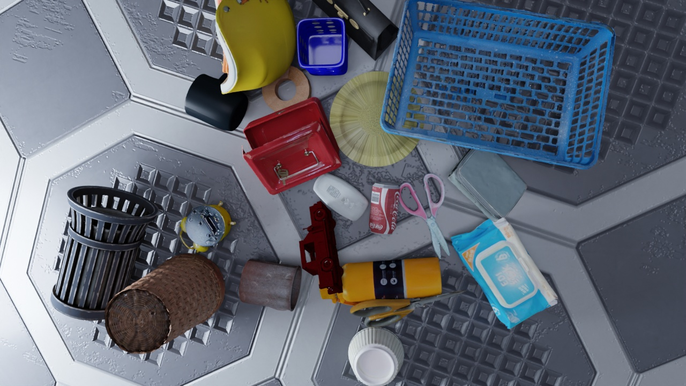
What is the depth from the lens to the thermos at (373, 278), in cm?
95.7
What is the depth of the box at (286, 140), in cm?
93.5
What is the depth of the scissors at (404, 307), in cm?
94.6
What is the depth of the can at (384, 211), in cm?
95.3
